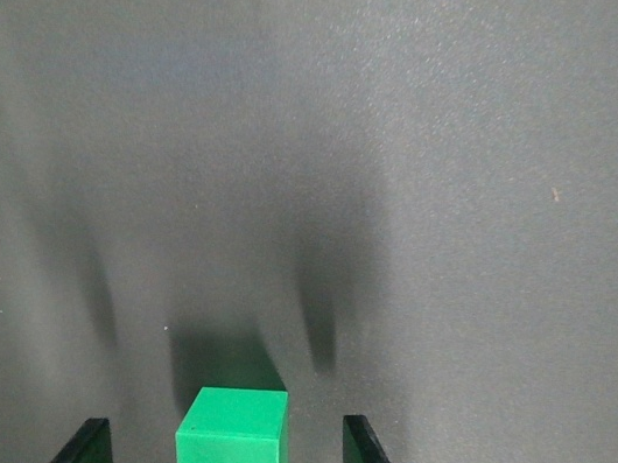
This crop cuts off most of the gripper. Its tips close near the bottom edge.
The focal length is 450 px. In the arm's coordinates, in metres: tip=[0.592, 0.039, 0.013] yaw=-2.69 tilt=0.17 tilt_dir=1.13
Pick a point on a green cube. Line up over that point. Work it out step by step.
Green cube: pixel (231, 437)
Spot straight below the gripper: (228, 451)
Gap right in the image ≈ 0.005 m
Gap up in the image ≈ 0.017 m
Image right, in the arm's axes = (cos(yaw), sin(yaw)) = (cos(-2.69), sin(-2.69)) = (-0.900, -0.436)
Image up, in the arm's axes = (-sin(yaw), cos(yaw)) = (0.436, -0.900)
Move = gap right × image right + gap up × image up = 0.005 × (-0.900, -0.436) + 0.017 × (0.436, -0.900) = (0.003, -0.017) m
Target = tip + move = (0.592, 0.039) + (0.003, -0.017) = (0.595, 0.022) m
Length of the move = √(0.003² + (-0.017)²) = 0.017 m
Lined up before the move (within 0.02 m)? 0.017 < 0.02, so yes
